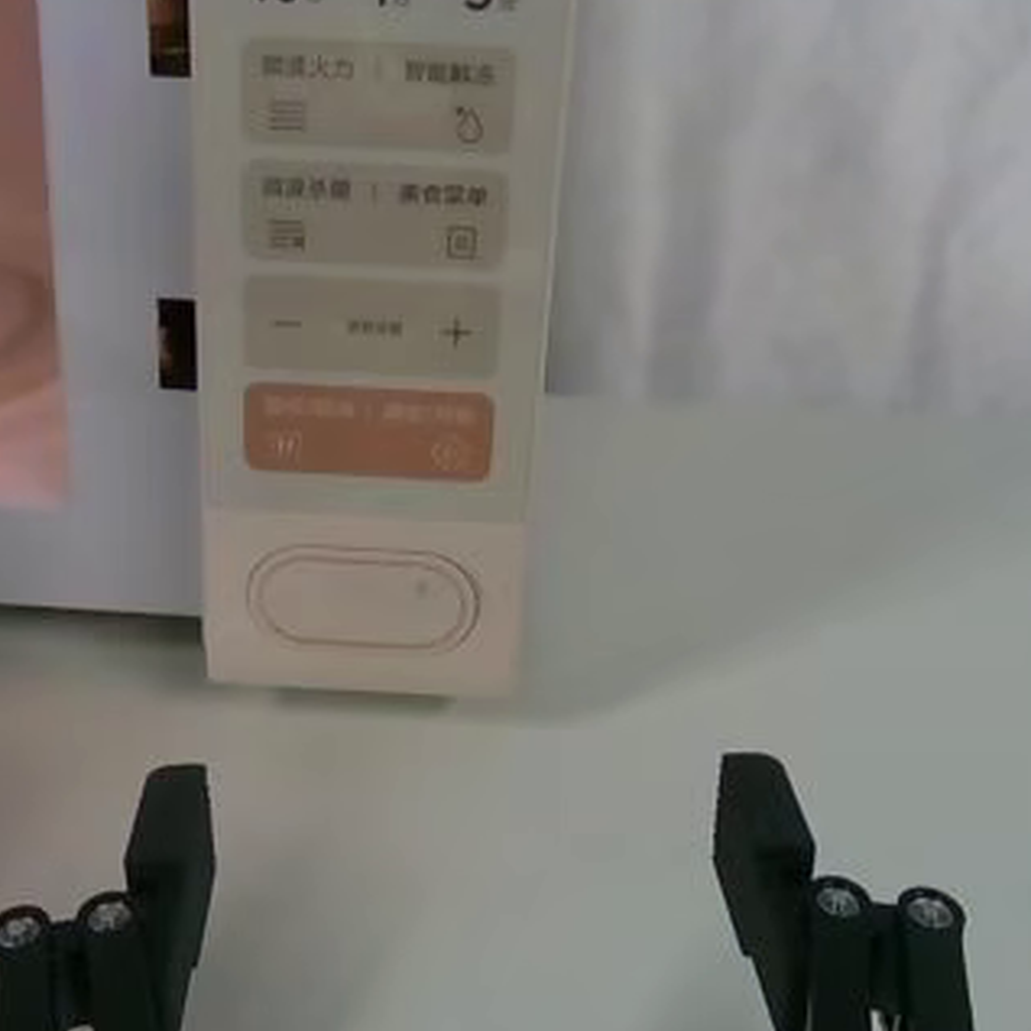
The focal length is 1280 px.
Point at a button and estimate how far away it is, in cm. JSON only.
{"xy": [410, 601], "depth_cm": 32.2}
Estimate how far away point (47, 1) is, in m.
0.270
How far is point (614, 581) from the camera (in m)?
0.412
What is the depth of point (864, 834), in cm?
31.3
